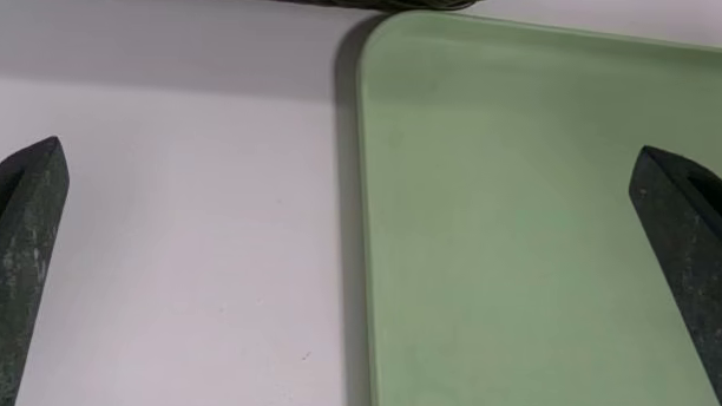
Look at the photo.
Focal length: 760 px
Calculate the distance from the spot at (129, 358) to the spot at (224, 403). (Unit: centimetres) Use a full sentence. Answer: The distance separating the spot at (129, 358) and the spot at (224, 403) is roughly 3.7 centimetres.
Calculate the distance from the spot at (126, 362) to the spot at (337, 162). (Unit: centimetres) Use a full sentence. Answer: The distance separating the spot at (126, 362) and the spot at (337, 162) is roughly 11.6 centimetres.
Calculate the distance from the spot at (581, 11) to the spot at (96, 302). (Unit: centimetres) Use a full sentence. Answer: The distance separating the spot at (581, 11) and the spot at (96, 302) is roughly 26.9 centimetres.
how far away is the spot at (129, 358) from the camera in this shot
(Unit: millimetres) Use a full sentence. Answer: The camera is separated from the spot at (129, 358) by 263 millimetres.
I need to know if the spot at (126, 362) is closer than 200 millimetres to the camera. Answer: No
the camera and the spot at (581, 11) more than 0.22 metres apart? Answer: Yes
